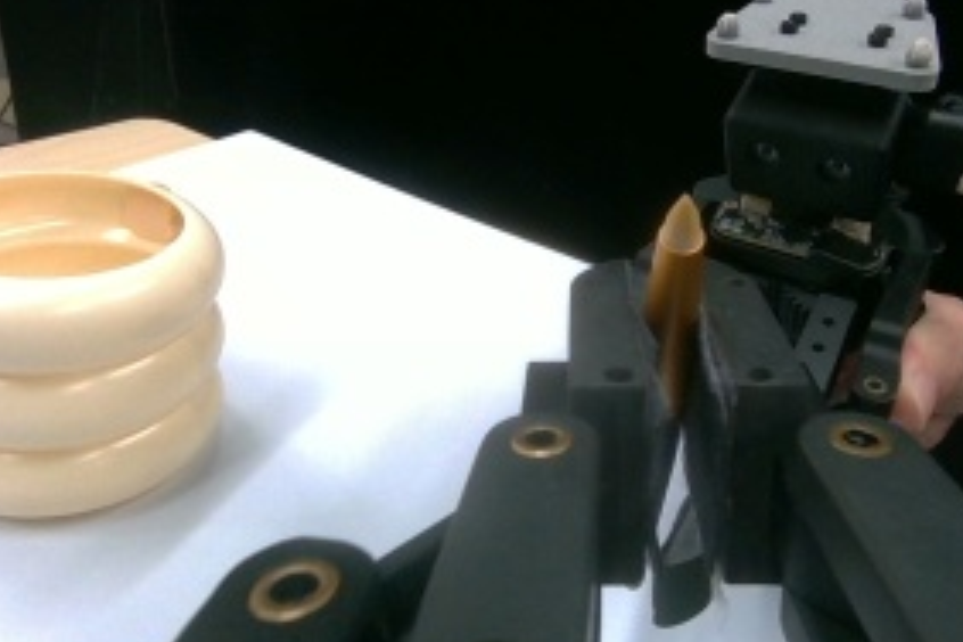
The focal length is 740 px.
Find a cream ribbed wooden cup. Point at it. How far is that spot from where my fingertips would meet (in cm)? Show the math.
Where the fingertips would meet: pixel (655, 319), depth ≈ 11.2 cm
Cream ribbed wooden cup: pixel (63, 384), depth ≈ 23.7 cm
Ahead = object depth - fingertip depth = 23.7 - 11.2 = 12.5 cm
Right of the fingertips ≈ -17.9 cm
Down from the fingertips ≈ 2.9 cm
Straight-line distance = sqrt(ahead^2 + right^2 + down^2) = sqrt(12.5^2 + (-17.9)^2 + 2.9^2) = 22.0 cm
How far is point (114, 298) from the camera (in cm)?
23.3
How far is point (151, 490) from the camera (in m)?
0.285
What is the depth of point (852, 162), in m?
0.195
